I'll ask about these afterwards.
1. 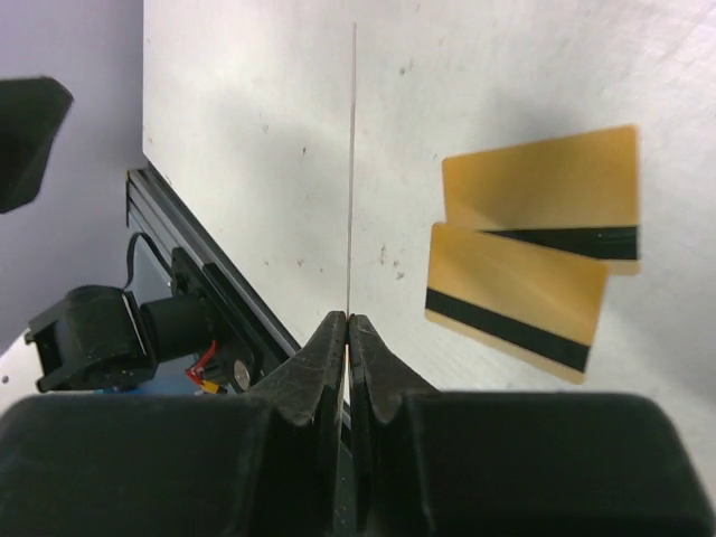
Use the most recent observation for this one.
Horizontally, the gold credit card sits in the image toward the right.
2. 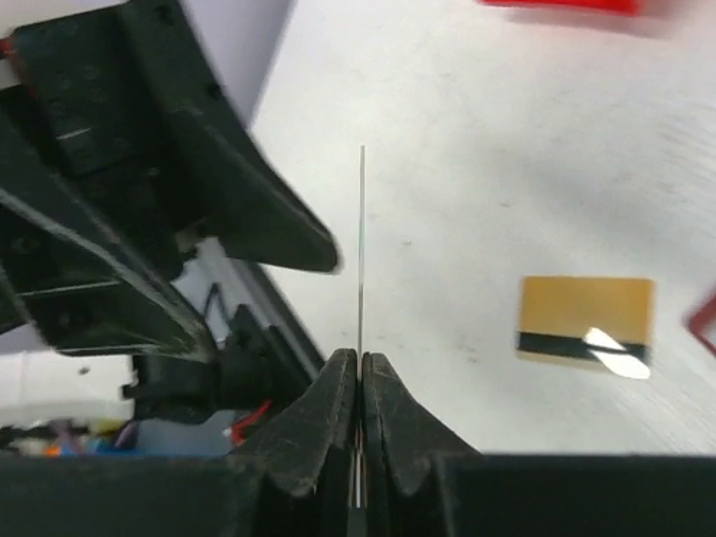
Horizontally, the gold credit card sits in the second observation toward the right.
